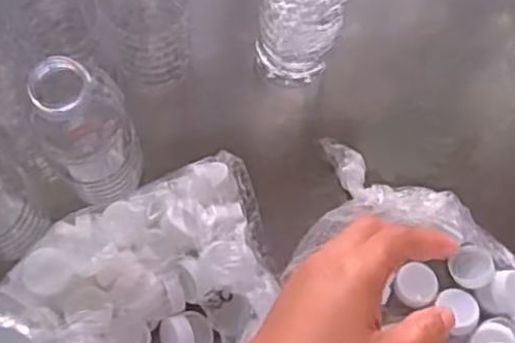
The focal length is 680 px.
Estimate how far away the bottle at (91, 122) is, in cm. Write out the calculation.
Edges: (49, 57), (119, 199)
Actual size ≈ 10.1 cm
Apparent size = √((119 − 49)² + (199 − 57)²) = 158 px
Depth = focal length × actual size ÷ apparent size = 680 × 10.1 ÷ 158 = 43.5 cm
